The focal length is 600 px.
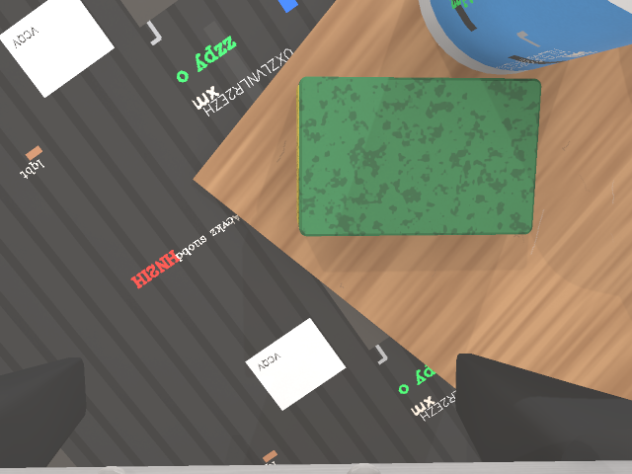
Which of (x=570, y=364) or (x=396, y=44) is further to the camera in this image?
(x=570, y=364)

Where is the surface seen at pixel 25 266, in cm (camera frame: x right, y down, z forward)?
(-11.6, 1.2, 23.9)

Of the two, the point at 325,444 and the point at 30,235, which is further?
the point at 325,444

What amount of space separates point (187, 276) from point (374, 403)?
0.317 feet

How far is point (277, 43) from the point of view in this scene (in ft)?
0.760

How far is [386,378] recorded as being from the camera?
25.7cm

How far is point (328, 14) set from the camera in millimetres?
230

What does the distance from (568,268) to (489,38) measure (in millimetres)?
111

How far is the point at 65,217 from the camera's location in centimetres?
23.7

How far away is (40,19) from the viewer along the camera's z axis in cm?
22.4

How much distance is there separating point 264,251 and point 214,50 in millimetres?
81

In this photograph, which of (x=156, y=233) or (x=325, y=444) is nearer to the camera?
(x=156, y=233)

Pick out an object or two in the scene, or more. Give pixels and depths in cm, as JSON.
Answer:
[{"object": "sponge", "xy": [416, 155], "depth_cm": 21.2}]

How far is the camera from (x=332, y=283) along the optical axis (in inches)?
9.75

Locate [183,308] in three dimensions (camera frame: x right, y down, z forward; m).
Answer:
(-0.054, 0.029, 0.246)

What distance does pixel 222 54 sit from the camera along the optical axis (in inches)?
9.09

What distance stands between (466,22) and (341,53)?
0.054 metres

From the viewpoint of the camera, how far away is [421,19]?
232mm
